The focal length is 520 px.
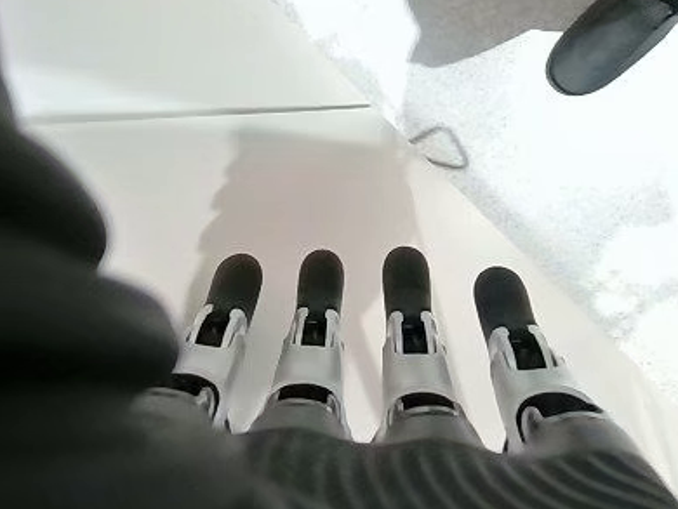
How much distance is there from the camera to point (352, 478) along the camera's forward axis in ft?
0.21

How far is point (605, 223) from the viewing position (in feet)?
1.77

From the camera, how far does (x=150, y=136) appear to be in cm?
19.2

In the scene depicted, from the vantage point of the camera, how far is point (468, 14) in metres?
0.52

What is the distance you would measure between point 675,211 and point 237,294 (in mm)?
534

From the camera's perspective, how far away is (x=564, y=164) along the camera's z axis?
535 mm

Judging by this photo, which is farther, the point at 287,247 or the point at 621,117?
the point at 621,117

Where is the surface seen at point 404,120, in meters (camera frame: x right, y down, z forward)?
(0.070, -0.145, 0.565)

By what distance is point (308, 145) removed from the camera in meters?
0.30

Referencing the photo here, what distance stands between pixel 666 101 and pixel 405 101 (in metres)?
0.24

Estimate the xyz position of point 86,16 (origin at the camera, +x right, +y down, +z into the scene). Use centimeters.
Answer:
(-10.8, -10.1, 22.0)

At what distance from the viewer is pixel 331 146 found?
327 millimetres

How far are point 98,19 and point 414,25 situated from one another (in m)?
0.39

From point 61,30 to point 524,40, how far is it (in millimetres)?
445

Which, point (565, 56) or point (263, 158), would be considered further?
point (565, 56)

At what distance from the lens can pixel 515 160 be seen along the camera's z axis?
546 millimetres

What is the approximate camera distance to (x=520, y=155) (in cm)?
54.3

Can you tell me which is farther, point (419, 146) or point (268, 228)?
point (419, 146)

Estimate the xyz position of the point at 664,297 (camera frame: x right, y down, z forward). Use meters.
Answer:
(0.336, 0.045, 0.543)

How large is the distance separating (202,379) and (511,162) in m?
0.51

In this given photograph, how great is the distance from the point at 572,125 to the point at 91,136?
483 millimetres
